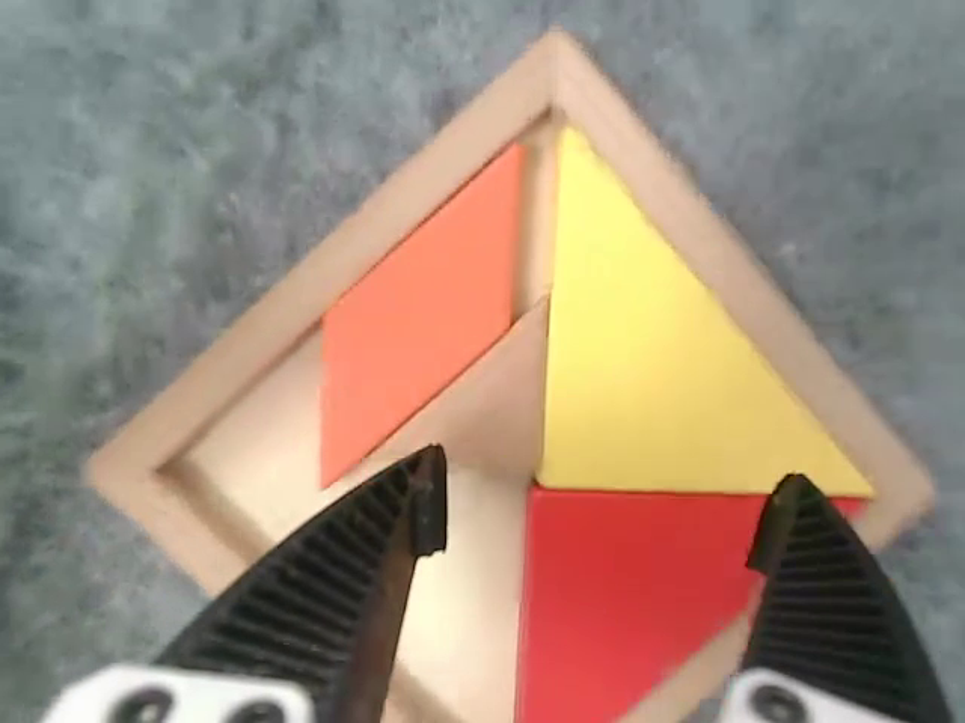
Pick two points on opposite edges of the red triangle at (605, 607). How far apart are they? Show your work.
Actual span ≈ 4.5 cm
Edge pixels: (523, 604), (741, 612)
Span in pixels = √((741 - 523)² + (612 - 604)²) = 218 px
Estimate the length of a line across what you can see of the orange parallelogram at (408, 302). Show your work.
Actual span ≈ 2.7 cm
Edge pixels: (375, 266), (467, 366)
Span in pixels = √((467 - 375)² + (366 - 266)²) = 136 px
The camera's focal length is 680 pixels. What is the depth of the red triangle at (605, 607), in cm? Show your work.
Depth = focal length · actual span / span in pixels = 680 · 4.5 / 218 = 14.0 cm
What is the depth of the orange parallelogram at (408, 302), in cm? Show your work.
Depth = focal length · actual span / span in pixels = 680 · 2.7 / 136 = 13.5 cm
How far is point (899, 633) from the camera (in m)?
0.082
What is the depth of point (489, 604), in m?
0.145
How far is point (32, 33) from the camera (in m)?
0.130
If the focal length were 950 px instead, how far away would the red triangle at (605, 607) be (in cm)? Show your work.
Depth = focal length · actual span / span in pixels = 950 · 4.5 / 218 = 19.6 cm
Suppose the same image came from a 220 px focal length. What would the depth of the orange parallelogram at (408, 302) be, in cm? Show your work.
Depth = focal length · actual span / span in pixels = 220 · 2.7 / 136 = 4.4 cm
